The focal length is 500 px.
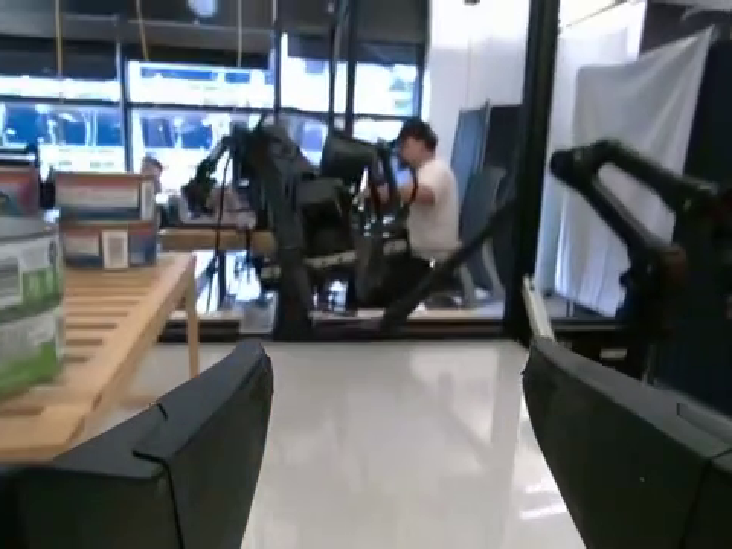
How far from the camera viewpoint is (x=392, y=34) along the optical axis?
11.299ft

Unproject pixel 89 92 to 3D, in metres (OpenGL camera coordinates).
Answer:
(-1.859, 1.223, -3.240)

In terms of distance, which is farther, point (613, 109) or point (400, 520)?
point (613, 109)

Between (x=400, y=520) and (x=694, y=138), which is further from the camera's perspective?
(x=694, y=138)

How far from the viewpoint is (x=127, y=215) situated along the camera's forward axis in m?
0.441

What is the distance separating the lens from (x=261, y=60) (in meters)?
3.435

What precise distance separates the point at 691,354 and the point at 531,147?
6.095 feet

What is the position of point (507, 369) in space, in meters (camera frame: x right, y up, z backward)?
(0.164, -0.111, -0.579)

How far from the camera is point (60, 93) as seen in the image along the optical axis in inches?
125.82

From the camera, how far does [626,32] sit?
2.673m

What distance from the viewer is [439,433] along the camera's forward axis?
446mm

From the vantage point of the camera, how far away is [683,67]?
88.10 inches

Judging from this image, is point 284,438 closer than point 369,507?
No

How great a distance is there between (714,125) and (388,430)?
232.0cm

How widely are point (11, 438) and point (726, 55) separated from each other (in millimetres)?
2661

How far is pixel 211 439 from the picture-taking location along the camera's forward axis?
2.81 inches

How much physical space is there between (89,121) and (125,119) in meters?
0.234
